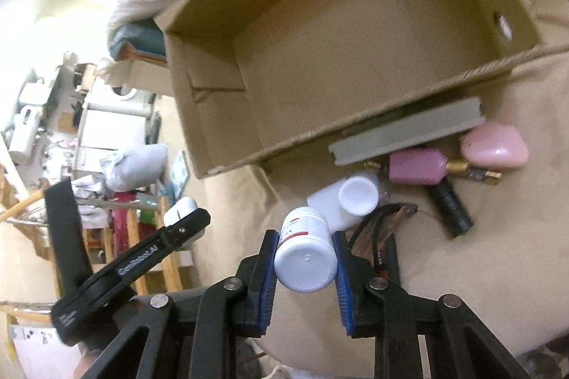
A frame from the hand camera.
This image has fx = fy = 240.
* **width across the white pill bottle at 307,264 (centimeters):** 2.4
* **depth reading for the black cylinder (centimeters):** 15.0
